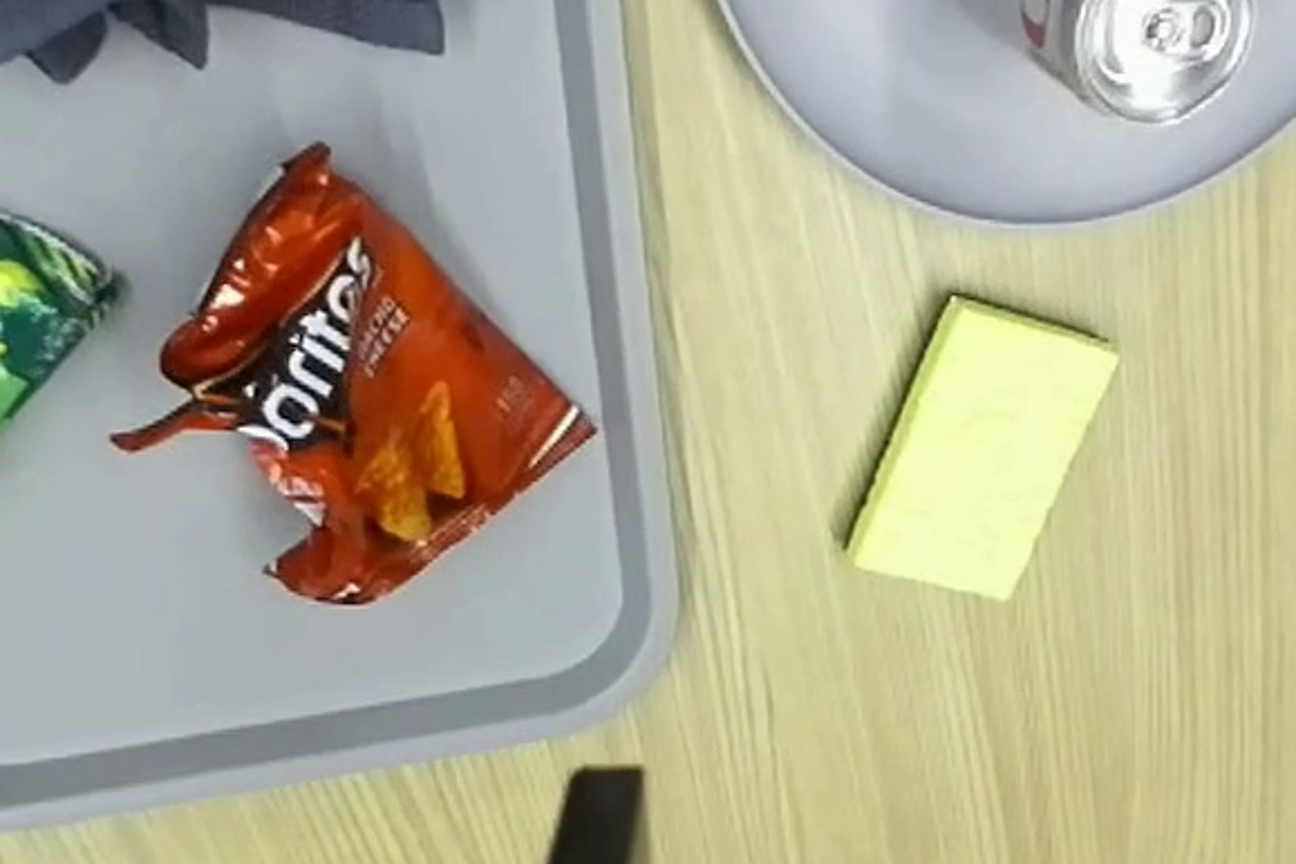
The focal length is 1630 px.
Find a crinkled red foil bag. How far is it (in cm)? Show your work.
Pixel: (345, 361)
Opposite edges: (211, 284), (458, 540)
Size in pixels = sqrt((458 - 211)**2 + (540 - 284)**2) = 356 px
Physical size ~ 11.8 cm
Distance = focal length * physical size / size in pixels = 1630 * 11.8 / 356 = 54.0 cm
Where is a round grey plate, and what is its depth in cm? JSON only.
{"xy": [952, 121], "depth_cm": 56.6}
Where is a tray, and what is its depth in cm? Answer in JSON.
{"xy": [77, 674], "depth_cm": 59.6}
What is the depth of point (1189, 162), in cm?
58.9
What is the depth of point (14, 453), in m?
0.551
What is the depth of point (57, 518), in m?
0.565
